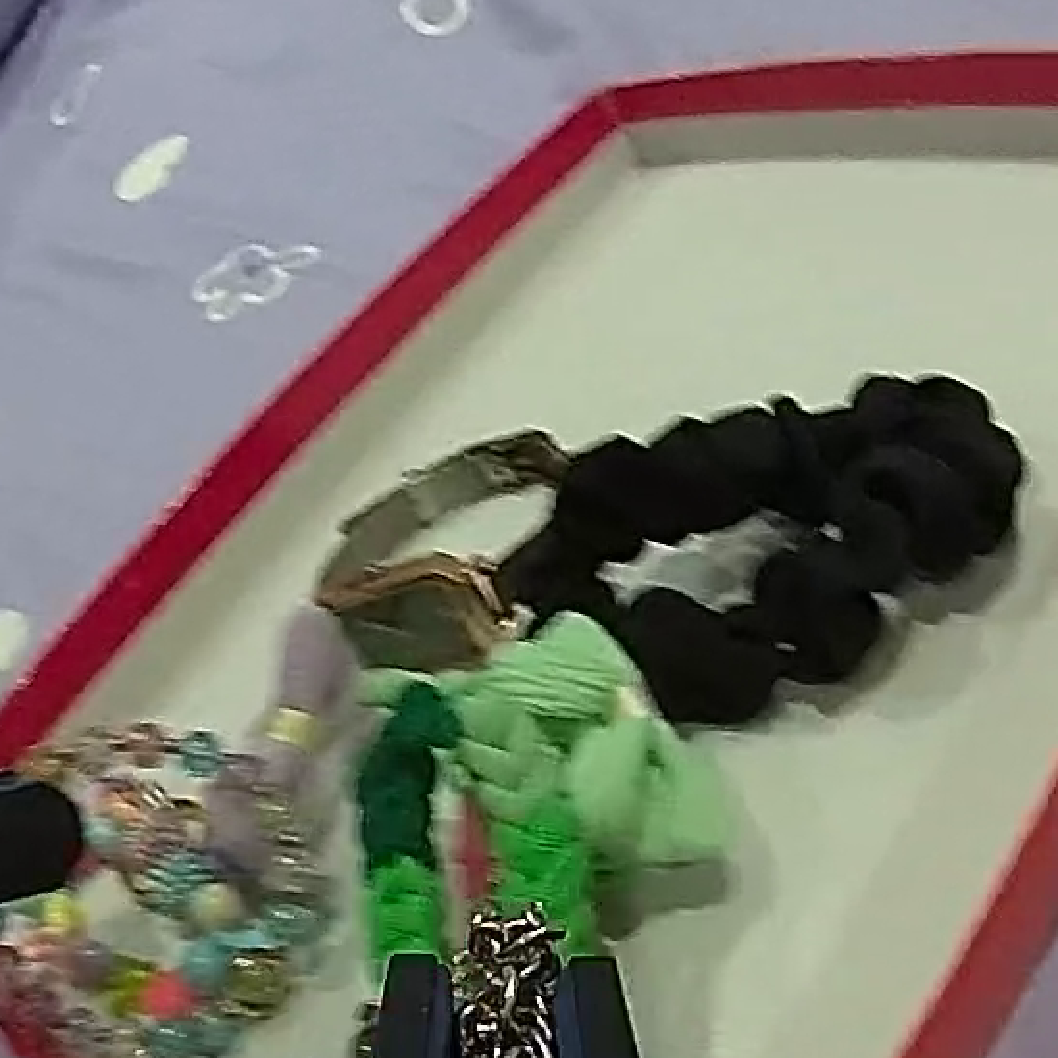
Viewed in portrait after an anticlockwise quarter-turn, does the black scrunchie lie toward the bottom or top?
(1) top
(2) bottom
Answer: (1)
When the black scrunchie is dragged toward the photo's centre, which side of it trails, right or left?
(1) left
(2) right
Answer: (2)
